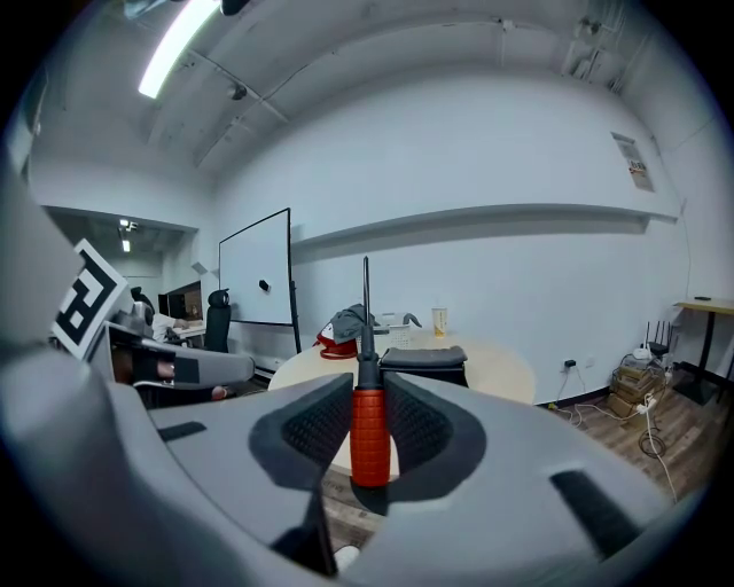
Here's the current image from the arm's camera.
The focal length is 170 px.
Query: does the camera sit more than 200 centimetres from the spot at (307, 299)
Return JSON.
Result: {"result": false}
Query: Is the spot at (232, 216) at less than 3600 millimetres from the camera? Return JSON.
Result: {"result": true}
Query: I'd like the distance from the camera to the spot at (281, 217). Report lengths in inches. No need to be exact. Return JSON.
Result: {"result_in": 48}
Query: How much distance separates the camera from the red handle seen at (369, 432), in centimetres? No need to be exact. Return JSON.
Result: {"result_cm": 10}
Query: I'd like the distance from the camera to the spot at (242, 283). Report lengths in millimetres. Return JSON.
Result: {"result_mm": 1452}
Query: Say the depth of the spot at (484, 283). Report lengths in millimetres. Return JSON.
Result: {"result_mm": 987}
